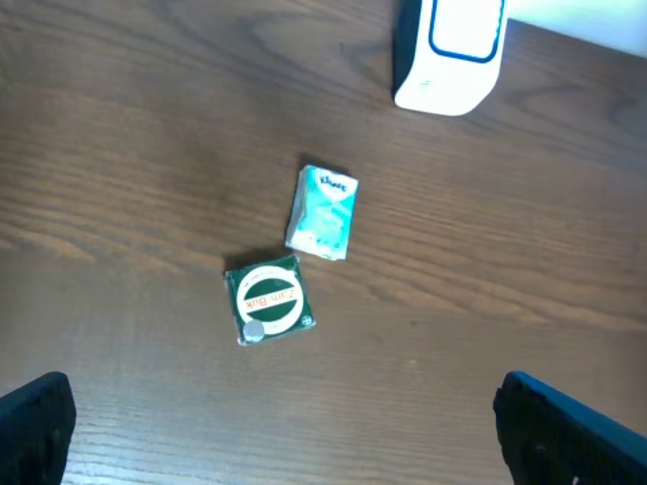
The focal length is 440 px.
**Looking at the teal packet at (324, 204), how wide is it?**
About 5.3 cm.

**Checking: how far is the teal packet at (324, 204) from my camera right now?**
About 38.0 cm from the camera.

